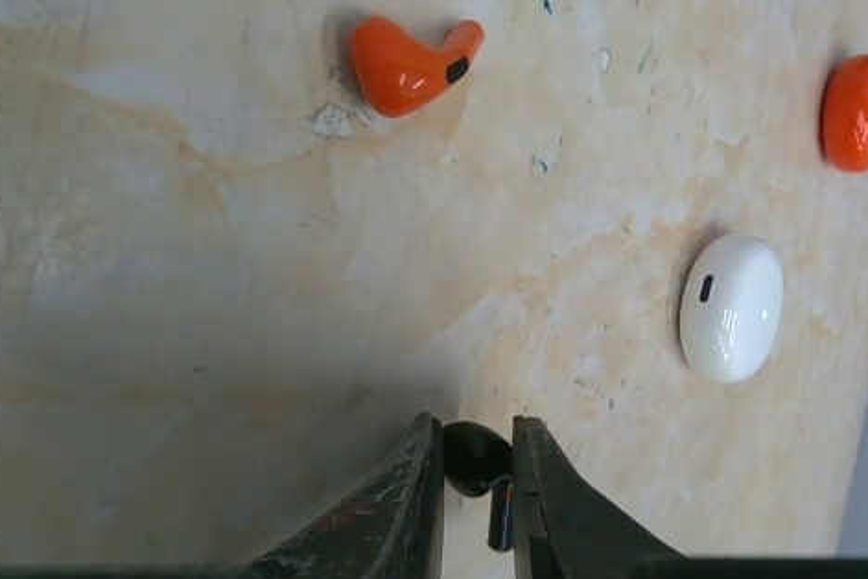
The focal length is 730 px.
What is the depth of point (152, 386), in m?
0.106
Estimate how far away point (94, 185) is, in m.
0.095
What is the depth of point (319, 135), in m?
0.120
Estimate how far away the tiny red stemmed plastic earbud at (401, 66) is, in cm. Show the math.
True size ≈ 1.9 cm
Opposite edges: (353, 64), (467, 71)
Apparent size = √((467 - 353)² + (71 - 64)²) = 114 px
Depth = focal length · true size / apparent size = 730 · 1.9 / 114 = 12.2 cm
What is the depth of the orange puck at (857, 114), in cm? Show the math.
True size ≈ 4.7 cm
Opposite edges: (857, 56), (857, 170)
Apparent size = 170 - 56 = 114 px
Depth = focal length · true size / apparent size = 730 · 4.7 / 114 = 30.1 cm
